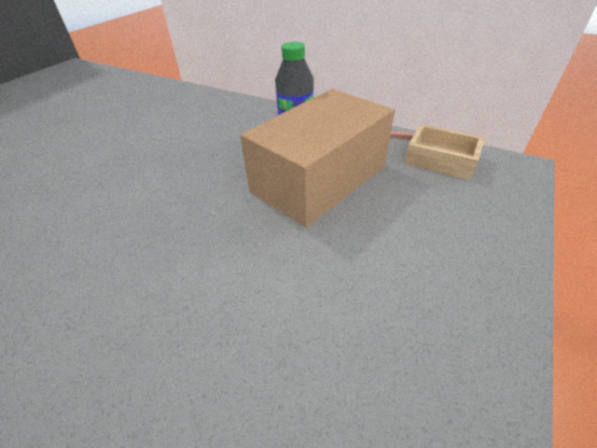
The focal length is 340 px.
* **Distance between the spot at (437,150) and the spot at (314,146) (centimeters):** 17.9 cm
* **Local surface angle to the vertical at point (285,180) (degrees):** 0 deg
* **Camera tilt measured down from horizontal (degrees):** 44 deg
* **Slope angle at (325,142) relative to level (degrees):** 0 deg
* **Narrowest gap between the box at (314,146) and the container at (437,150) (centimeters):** 2.8 cm
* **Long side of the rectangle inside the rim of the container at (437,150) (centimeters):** 7.2 cm
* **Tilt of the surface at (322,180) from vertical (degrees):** 0 deg
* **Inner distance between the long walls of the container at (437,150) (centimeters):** 4.8 cm
